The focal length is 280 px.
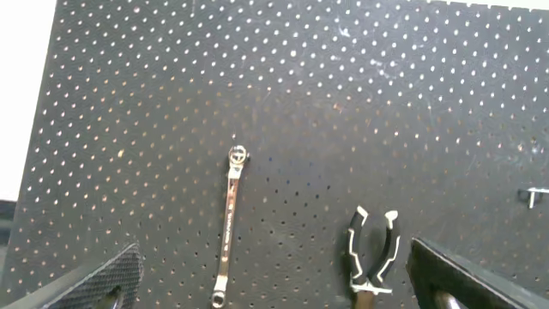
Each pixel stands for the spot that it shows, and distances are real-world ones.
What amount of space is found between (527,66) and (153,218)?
0.509 meters

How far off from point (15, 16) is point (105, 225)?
0.453m

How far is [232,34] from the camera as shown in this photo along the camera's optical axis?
367mm

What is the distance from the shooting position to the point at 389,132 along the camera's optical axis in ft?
1.146

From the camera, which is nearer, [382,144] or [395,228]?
[395,228]

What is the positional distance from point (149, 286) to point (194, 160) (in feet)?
0.543

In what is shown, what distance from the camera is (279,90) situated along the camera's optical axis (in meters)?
0.359

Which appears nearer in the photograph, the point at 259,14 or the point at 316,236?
the point at 316,236

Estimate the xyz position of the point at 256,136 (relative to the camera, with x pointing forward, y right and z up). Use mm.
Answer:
(355, -15, 23)

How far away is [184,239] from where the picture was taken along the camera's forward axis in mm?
348

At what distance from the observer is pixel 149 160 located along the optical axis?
1.172 ft

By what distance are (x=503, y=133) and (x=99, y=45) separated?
53.3 centimetres

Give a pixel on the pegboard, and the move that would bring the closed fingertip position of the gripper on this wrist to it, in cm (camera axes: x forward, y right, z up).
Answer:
(300, 103), offset (26.0, 4.0, 10.2)

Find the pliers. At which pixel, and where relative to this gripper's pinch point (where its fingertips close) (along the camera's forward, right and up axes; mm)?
(392, 244), offset (214, 138, -64)

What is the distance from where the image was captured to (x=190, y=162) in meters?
0.355

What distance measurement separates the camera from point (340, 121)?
1.157 feet

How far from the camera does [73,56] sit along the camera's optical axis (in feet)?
1.217

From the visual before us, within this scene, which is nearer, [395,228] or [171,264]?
[395,228]

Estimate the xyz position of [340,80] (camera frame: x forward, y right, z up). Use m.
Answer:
(0.357, 0.093, 0.096)
